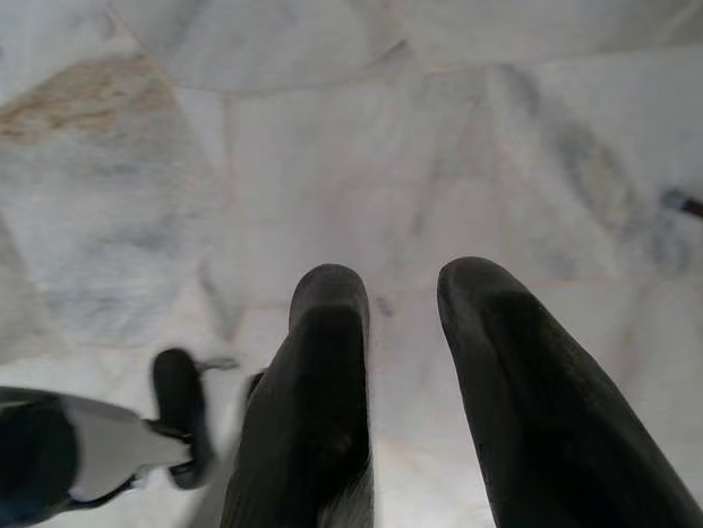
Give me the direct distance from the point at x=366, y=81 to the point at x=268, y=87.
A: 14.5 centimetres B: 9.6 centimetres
A
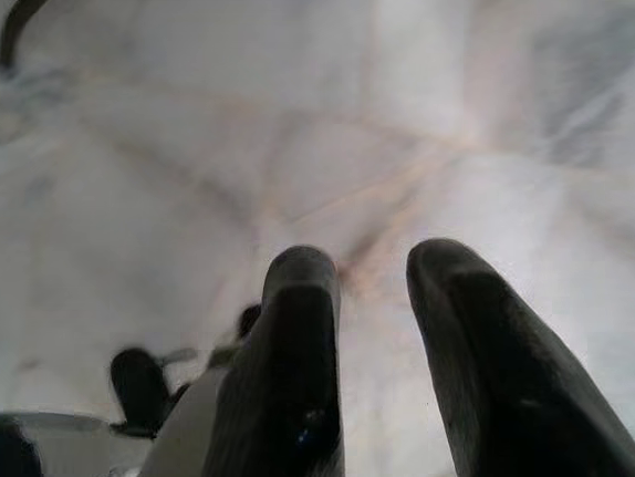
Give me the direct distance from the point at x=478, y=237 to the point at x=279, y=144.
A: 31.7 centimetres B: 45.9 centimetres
A
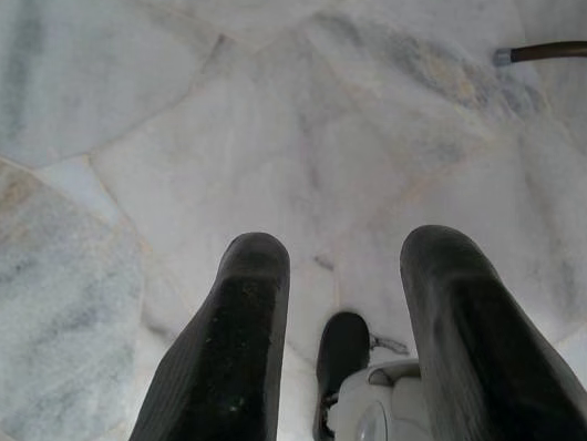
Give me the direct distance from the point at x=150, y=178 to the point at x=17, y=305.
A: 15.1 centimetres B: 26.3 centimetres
B
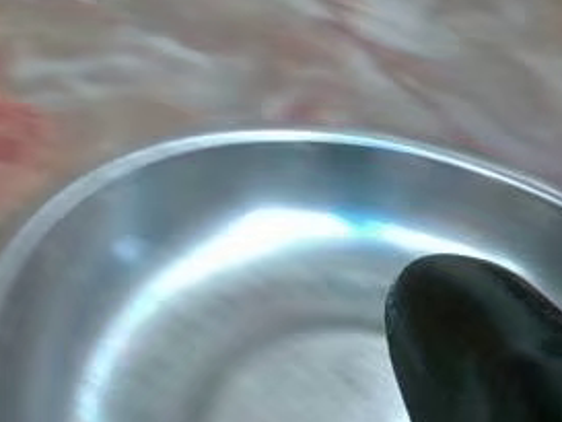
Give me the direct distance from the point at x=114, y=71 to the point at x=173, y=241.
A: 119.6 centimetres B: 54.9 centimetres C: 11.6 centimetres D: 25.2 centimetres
C
